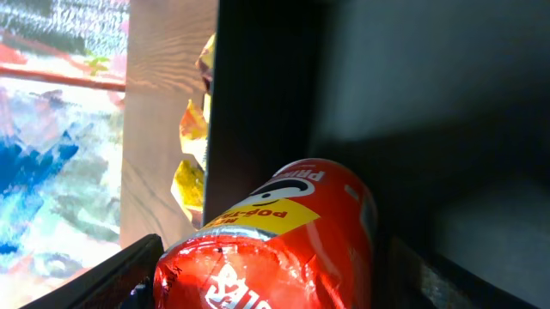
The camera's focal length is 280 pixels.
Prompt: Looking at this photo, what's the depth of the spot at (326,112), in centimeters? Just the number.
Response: 18.6

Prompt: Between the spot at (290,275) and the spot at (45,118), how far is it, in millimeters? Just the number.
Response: 1022

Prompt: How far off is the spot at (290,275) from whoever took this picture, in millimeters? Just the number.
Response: 68

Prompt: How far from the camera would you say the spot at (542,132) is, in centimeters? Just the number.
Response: 10.3

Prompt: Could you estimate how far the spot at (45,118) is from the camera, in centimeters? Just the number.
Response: 82.1

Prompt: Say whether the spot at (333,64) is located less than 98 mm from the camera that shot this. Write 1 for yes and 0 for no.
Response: 0

